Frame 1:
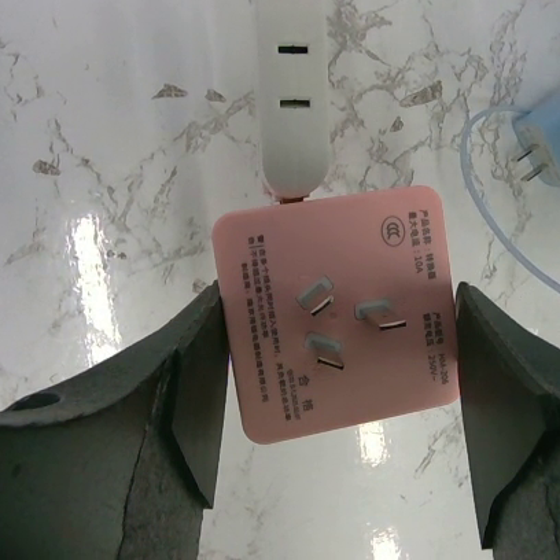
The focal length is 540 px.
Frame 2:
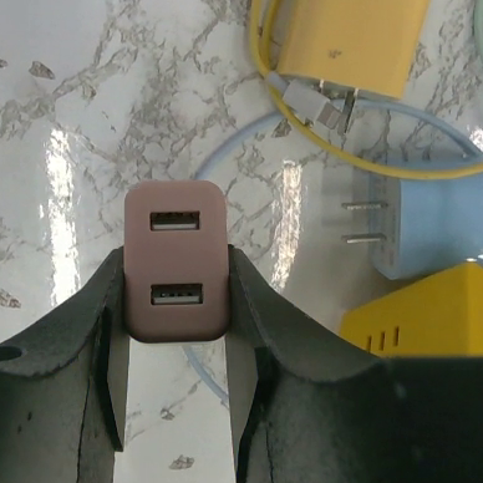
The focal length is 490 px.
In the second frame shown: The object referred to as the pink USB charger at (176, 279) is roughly 0.040 m long.
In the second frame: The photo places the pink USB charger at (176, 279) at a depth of 0.122 m.
